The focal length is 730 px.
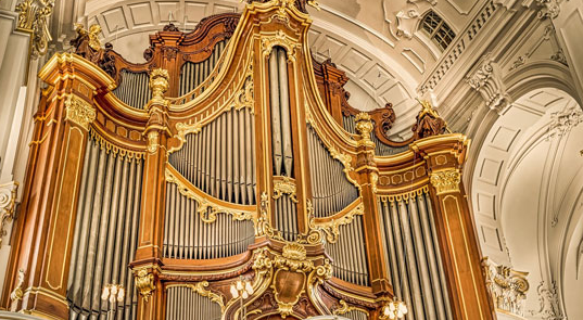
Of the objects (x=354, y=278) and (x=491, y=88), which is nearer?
(x=354, y=278)

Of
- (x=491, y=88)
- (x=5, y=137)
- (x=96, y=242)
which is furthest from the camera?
(x=491, y=88)

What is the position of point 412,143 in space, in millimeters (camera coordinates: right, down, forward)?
(2205, -298, 13325)

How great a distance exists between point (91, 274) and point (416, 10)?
9.10 meters

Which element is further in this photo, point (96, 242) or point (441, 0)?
point (441, 0)

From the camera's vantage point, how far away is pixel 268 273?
31.4ft

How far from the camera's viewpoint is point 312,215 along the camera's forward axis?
35.4ft

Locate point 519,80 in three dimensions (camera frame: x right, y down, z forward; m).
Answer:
(4.14, -1.44, 13.24)

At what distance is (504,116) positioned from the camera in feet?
46.0

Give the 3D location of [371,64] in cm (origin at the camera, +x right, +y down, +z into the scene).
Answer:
(180, -214, 1631)

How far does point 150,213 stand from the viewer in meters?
10.4

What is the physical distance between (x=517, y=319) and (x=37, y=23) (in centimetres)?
1007

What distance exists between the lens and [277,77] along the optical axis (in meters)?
12.3

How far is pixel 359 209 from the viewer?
12.0m

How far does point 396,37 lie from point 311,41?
1.93m

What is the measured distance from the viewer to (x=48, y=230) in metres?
9.18

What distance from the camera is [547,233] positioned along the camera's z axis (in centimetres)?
1599

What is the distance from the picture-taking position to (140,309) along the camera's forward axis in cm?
953

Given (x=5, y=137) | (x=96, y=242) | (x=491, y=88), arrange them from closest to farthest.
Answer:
(x=5, y=137), (x=96, y=242), (x=491, y=88)

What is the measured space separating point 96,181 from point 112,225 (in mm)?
766

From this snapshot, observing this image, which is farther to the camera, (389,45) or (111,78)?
(389,45)

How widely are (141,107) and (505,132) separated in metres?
7.09

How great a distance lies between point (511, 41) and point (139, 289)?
804 cm
